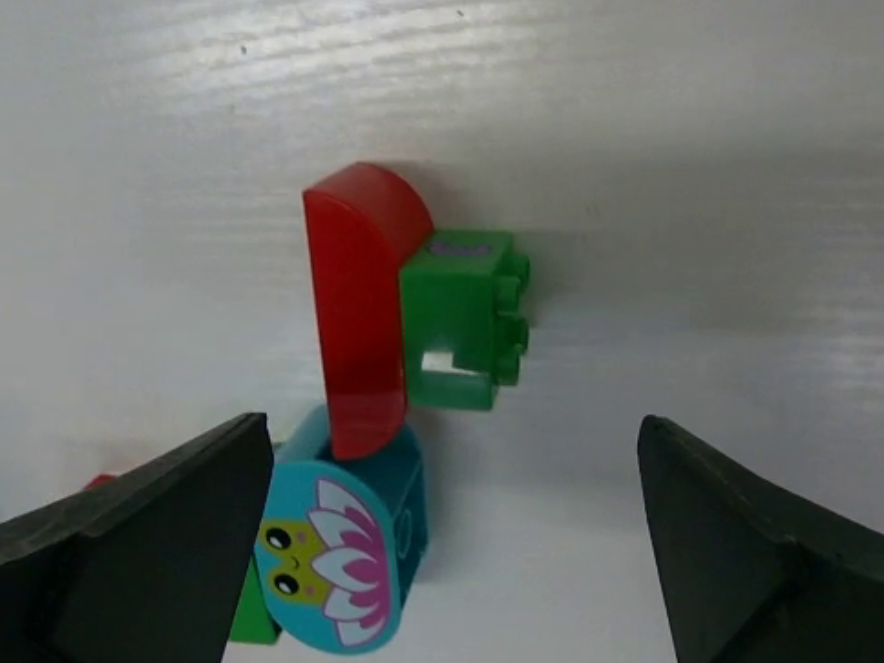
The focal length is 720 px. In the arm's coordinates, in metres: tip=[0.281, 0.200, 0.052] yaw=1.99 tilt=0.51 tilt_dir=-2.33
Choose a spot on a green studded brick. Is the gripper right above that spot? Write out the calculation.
Green studded brick: at (464, 320)
Spot straight below the gripper: (460, 417)
Gap right in the image ~ 0.001 m
Gap up in the image ~ 0.022 m
Image right, in the arm's axes = (cos(yaw), sin(yaw)) = (cos(1.99), sin(1.99)) = (-0.407, 0.913)
Image up, in the arm's axes = (-sin(yaw), cos(yaw)) = (-0.913, -0.407)
Move = gap right * image right + gap up * image up = 0.001 * (-0.407, 0.913) + 0.022 * (-0.913, -0.407) = (-0.020, -0.008) m
New position = tip + move = (0.281, 0.200) + (-0.020, -0.008) = (0.261, 0.192) m
Length of the move = sqrt((-0.020)**2 + (-0.008)**2) = 0.022 m
Lined up (within 0.02 m)? 0.022 >= 0.02, so no
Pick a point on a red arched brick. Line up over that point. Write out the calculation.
Red arched brick: at (358, 302)
Spot straight below the gripper: (460, 417)
Gap right in the image ~ -0.020 m
Gap up in the image ~ 0.026 m
Image right, in the arm's axes = (cos(yaw), sin(yaw)) = (cos(1.99), sin(1.99)) = (-0.407, 0.913)
Image up, in the arm's axes = (-sin(yaw), cos(yaw)) = (-0.913, -0.407)
Move = gap right * image right + gap up * image up = -0.020 * (-0.407, 0.913) + 0.026 * (-0.913, -0.407) = (-0.016, -0.029) m
New position = tip + move = (0.281, 0.200) + (-0.016, -0.029) = (0.265, 0.171) m
Length of the move = sqrt((-0.016)**2 + (-0.029)**2) = 0.033 m
Lined up to begin with (within 0.02 m)? 0.033 >= 0.02, so no
